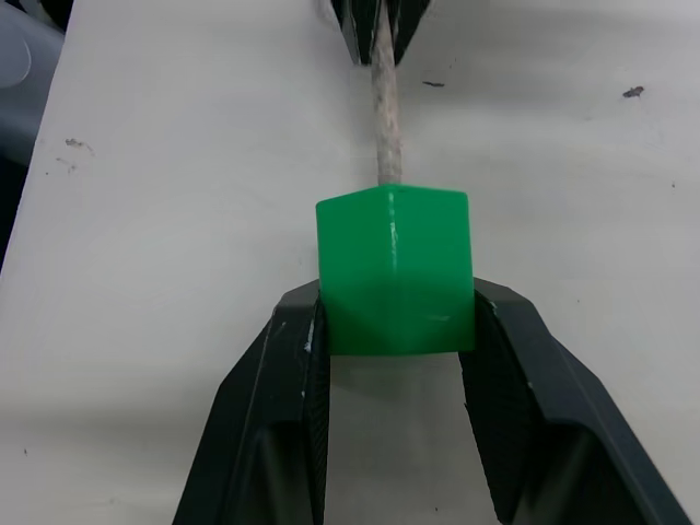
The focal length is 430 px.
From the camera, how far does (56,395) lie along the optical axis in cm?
9.4

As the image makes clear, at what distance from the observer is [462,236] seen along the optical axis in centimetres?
8.0

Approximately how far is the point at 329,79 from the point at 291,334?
79 millimetres

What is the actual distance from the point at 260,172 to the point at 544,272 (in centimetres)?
7.7

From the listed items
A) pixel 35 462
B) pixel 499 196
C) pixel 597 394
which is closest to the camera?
pixel 597 394

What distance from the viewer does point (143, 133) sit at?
113 mm

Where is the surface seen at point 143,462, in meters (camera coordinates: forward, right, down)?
(0.092, -0.044, 0.043)

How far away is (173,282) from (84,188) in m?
0.035

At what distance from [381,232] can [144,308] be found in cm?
6.1

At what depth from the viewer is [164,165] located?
11.0cm

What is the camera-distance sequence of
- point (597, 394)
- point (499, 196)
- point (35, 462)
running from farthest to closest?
1. point (499, 196)
2. point (35, 462)
3. point (597, 394)

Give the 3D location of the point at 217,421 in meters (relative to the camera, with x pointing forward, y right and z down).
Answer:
(0.062, -0.019, 0.023)

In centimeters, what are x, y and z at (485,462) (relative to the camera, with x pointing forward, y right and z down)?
(7.7, 2.5, 3.6)

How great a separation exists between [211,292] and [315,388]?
0.153 feet

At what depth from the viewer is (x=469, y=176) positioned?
0.376 feet

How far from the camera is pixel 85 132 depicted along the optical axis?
0.366 feet

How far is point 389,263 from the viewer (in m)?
0.074

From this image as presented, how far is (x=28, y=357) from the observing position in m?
0.095

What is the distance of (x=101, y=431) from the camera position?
0.304 feet

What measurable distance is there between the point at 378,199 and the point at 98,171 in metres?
0.078

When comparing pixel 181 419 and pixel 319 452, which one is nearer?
pixel 319 452

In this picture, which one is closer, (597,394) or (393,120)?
(597,394)
